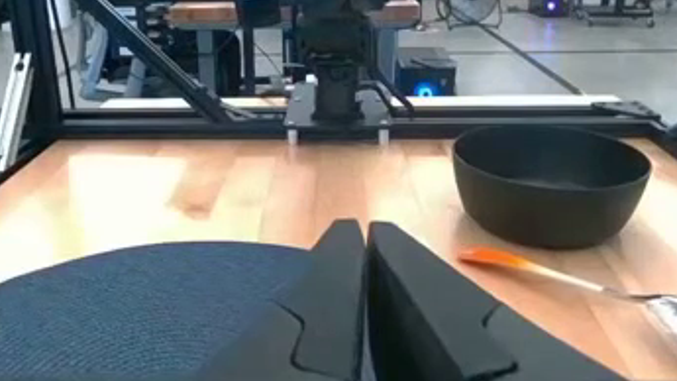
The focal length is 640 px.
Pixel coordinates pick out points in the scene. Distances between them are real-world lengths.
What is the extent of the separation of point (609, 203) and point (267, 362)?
50.8 cm

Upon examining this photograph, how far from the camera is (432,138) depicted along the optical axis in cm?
80.0

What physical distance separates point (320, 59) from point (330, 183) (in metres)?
0.17

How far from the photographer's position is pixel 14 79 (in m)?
0.72

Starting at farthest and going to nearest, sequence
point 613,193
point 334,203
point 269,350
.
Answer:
1. point 334,203
2. point 613,193
3. point 269,350

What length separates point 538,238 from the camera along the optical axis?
53.9 cm

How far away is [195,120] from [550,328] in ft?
1.73

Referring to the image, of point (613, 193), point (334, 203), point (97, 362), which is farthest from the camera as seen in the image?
point (334, 203)

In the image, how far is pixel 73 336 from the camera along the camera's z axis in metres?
0.42

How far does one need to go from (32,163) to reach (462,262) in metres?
0.50

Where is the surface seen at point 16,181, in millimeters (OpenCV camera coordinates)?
(-353, -10, 673)

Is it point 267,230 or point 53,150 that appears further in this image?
point 53,150

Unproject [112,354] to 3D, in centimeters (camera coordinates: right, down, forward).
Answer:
(-14.5, 10.5, 40.5)

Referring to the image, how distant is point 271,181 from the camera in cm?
67.5

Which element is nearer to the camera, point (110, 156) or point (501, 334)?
point (501, 334)

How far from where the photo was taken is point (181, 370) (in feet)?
1.29

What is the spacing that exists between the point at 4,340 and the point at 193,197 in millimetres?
253

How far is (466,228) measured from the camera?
0.58 meters

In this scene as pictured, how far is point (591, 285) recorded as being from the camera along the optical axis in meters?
0.48

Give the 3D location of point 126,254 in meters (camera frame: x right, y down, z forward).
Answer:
(-0.177, 0.053, 0.521)

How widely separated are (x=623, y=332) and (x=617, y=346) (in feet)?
0.06

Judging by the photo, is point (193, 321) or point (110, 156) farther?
point (110, 156)

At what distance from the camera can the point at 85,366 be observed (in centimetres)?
39.1
